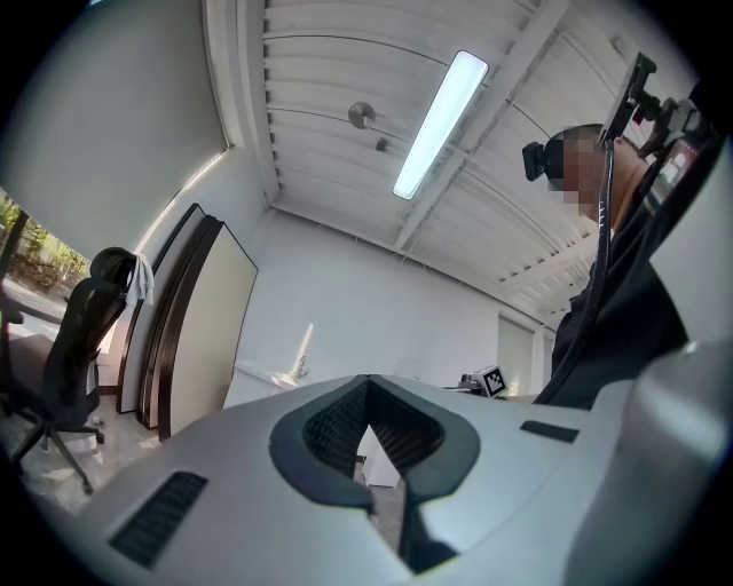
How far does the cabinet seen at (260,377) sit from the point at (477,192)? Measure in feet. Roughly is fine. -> 9 ft
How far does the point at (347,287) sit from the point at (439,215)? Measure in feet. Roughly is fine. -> 5 ft
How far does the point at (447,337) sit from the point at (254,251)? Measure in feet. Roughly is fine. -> 10 ft
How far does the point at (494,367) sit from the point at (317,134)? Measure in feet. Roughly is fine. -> 7 ft
